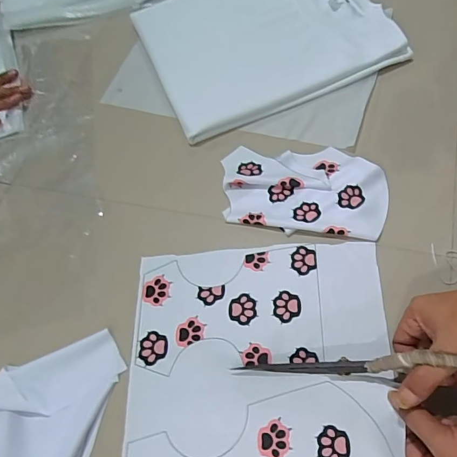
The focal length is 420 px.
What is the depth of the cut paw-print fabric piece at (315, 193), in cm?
56.7
